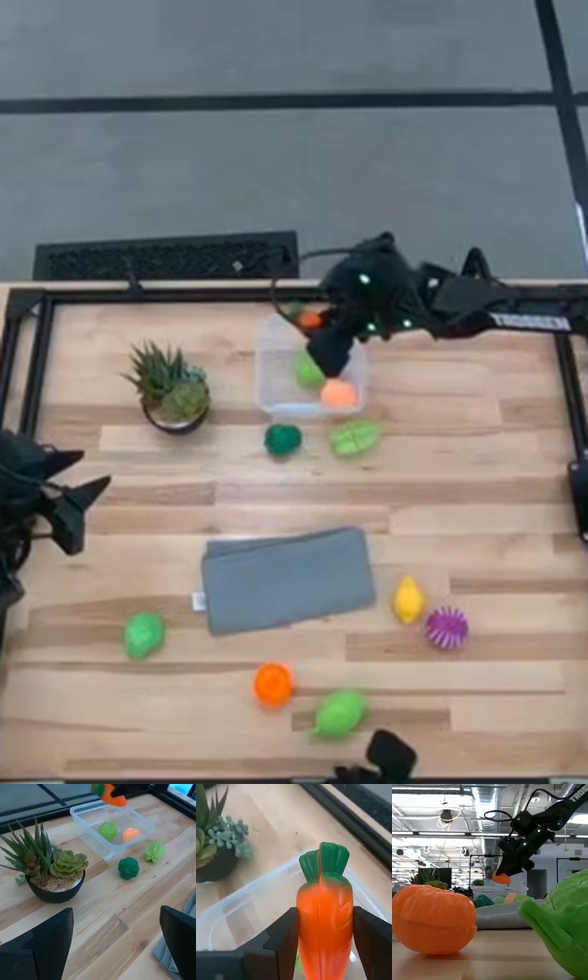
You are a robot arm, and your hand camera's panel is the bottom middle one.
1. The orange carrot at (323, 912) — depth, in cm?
It's about 9.3 cm away.
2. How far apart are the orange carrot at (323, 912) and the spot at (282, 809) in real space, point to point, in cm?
About 29.1 cm apart.
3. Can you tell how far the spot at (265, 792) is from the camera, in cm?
That's 37.5 cm.
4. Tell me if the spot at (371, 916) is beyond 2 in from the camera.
yes
